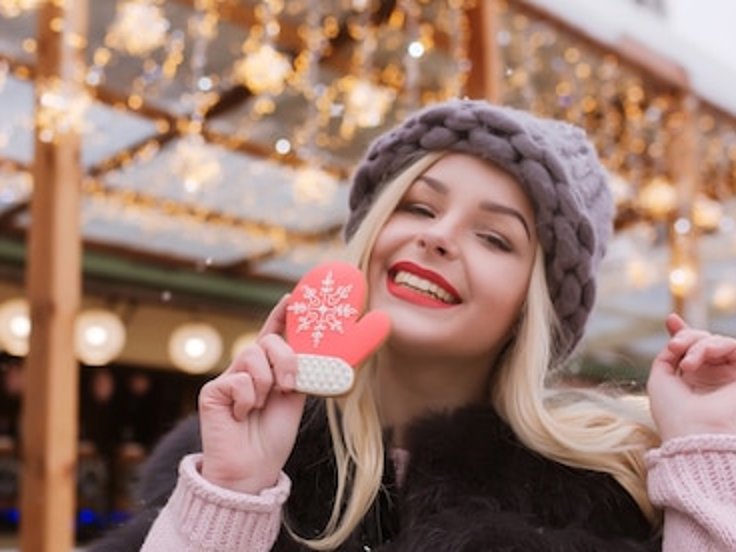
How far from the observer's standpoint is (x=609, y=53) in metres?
4.74

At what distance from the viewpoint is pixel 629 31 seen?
4.89 m

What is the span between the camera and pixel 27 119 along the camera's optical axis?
522 cm

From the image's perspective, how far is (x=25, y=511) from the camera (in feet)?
9.40

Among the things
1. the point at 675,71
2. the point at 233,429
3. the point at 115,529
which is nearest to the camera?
the point at 233,429

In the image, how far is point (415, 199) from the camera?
1.36 meters

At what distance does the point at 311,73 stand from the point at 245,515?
418cm

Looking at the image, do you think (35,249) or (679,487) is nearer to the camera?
(679,487)

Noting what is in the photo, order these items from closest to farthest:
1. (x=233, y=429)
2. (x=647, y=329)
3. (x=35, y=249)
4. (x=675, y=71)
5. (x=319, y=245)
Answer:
1. (x=233, y=429)
2. (x=35, y=249)
3. (x=675, y=71)
4. (x=319, y=245)
5. (x=647, y=329)

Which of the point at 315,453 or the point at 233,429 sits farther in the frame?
the point at 315,453

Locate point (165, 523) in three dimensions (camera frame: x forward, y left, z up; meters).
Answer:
(1.07, 0.23, -0.28)

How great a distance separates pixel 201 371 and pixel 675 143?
460 centimetres

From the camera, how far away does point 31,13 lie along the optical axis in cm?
418

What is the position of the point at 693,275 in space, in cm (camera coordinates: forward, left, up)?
(514, -166, 0)

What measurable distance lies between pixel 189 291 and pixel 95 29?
409cm

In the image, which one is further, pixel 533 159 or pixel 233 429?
pixel 533 159

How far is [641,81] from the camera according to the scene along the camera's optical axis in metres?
5.10

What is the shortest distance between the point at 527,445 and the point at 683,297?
411 cm

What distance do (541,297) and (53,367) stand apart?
6.25 ft

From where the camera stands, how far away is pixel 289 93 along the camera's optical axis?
203 inches

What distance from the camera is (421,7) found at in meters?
4.56

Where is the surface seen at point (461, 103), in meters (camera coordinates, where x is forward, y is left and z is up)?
(1.40, -0.13, 0.24)

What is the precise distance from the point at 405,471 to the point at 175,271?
23.8 feet
